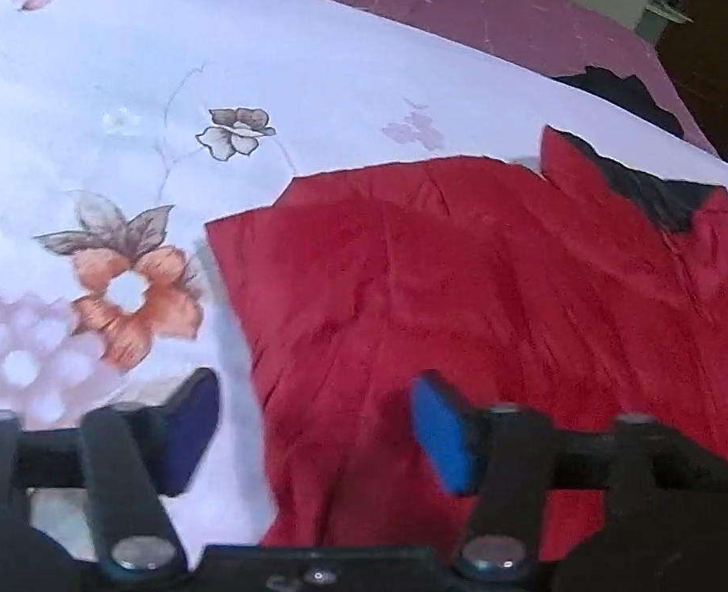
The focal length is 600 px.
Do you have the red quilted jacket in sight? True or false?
true
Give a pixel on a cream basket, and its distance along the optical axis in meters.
There isn't a cream basket in this view.
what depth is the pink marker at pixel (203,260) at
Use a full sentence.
I'd need a view that shows the pink marker, and this one doesn't.
